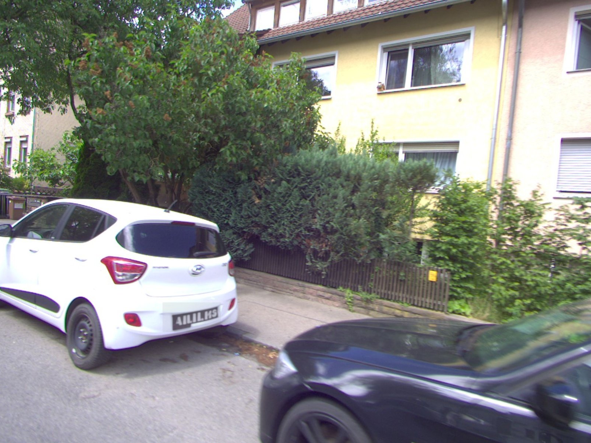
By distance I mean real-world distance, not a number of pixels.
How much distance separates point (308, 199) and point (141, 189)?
21.0 ft

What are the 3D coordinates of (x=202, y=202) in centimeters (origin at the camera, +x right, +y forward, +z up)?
(-180, 718, 35)

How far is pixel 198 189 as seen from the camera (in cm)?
725

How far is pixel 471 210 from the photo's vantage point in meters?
5.78

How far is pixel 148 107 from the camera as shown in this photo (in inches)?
211

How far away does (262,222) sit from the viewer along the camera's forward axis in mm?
6621

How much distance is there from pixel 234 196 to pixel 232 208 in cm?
22

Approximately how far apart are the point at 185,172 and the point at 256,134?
8.46 feet

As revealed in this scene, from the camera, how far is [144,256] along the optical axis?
3344 millimetres

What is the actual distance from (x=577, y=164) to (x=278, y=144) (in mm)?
6868

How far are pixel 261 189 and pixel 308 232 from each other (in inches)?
47.0

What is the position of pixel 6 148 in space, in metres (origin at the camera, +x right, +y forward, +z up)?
(-16.57, 21.95, 4.04)

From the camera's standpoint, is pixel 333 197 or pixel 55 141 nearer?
pixel 333 197

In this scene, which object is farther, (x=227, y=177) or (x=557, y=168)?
(x=557, y=168)

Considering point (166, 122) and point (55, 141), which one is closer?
point (166, 122)

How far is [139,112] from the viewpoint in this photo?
537 centimetres

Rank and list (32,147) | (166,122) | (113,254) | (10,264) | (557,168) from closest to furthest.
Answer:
(113,254) < (10,264) < (166,122) < (557,168) < (32,147)

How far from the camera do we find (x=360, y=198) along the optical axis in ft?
18.3

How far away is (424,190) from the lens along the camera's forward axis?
5449 mm

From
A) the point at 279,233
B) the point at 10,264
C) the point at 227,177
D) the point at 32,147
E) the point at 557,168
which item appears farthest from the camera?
the point at 32,147

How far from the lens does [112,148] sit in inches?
252

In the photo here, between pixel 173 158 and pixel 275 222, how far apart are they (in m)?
2.11

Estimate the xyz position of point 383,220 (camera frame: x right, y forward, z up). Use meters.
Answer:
(1.49, 6.12, 0.02)
